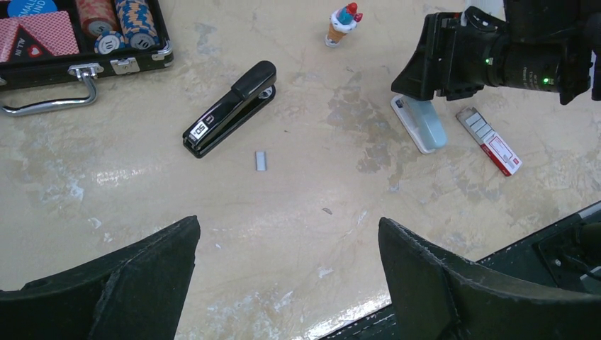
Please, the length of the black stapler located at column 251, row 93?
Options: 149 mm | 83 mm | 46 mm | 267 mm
149 mm
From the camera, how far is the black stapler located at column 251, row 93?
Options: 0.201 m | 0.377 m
0.377 m
